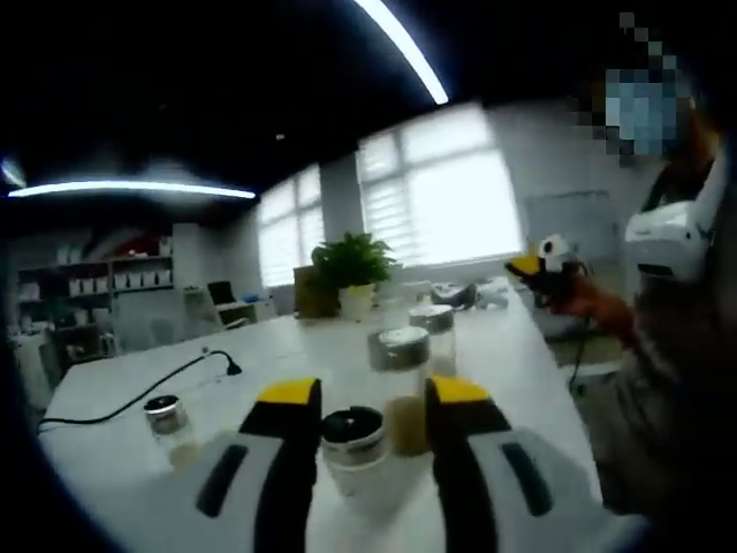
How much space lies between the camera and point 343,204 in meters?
3.110

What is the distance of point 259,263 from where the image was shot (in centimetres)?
419.9

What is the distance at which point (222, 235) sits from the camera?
5.084 meters

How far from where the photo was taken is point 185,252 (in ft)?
12.738

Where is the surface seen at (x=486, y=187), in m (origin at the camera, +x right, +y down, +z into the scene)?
(1.157, -0.888, 2.162)

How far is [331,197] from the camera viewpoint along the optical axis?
3.220 meters

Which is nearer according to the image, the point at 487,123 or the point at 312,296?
the point at 312,296

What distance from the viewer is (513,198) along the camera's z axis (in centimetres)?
202.8

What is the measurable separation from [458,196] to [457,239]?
45.4 cm

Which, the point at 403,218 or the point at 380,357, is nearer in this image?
the point at 380,357

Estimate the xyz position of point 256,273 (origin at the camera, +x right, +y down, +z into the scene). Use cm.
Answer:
(-227.7, -0.6, 427.6)

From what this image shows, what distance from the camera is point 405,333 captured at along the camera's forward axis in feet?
0.697

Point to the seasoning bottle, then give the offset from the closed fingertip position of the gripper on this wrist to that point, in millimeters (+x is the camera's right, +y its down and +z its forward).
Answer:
[355, 452], offset (-8, 52, -14)

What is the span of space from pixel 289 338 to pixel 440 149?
250.4 cm

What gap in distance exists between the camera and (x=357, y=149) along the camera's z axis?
2.932 metres

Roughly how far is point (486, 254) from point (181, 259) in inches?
208.34

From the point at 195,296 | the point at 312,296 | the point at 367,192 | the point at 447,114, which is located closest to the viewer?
the point at 312,296

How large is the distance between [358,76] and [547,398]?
9.298 ft
